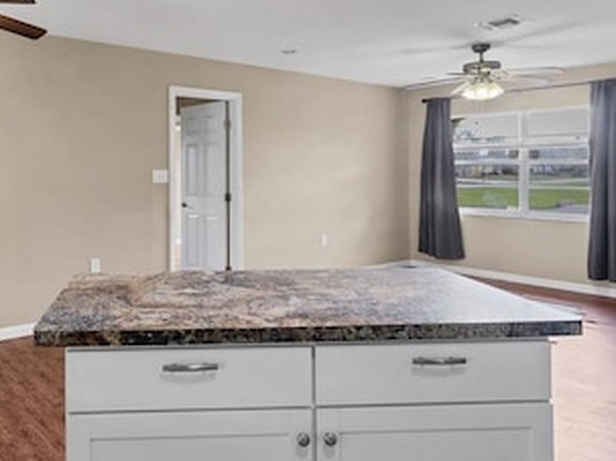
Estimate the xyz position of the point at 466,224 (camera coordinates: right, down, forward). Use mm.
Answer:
(1804, -131, 7263)

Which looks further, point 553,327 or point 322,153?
point 322,153

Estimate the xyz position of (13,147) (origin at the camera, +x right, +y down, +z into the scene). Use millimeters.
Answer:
(-2247, -625, 3767)

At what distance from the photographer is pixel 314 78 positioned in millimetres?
6282

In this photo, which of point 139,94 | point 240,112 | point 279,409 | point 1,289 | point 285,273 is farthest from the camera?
point 240,112

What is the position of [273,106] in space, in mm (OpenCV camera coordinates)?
(-395, -1350, 5858)

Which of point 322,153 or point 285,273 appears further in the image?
point 322,153

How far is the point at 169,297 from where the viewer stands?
158 centimetres

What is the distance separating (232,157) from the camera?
5520mm

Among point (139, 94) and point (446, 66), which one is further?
point (446, 66)

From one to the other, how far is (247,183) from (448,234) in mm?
2785

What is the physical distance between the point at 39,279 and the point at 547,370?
143 inches

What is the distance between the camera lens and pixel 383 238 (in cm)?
744

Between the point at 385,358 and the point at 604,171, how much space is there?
5.42 m

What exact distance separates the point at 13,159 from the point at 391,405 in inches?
136

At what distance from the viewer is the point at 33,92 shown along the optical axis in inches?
151

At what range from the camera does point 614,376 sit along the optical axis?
4058 millimetres

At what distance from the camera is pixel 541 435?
5.31 ft

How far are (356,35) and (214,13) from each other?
4.35 ft

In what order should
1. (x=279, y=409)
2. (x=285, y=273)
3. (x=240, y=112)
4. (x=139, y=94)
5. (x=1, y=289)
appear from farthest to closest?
1. (x=240, y=112)
2. (x=139, y=94)
3. (x=1, y=289)
4. (x=285, y=273)
5. (x=279, y=409)

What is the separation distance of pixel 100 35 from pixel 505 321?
370 centimetres

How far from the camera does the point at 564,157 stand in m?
6.57

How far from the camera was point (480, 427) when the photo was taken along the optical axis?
1.57 meters
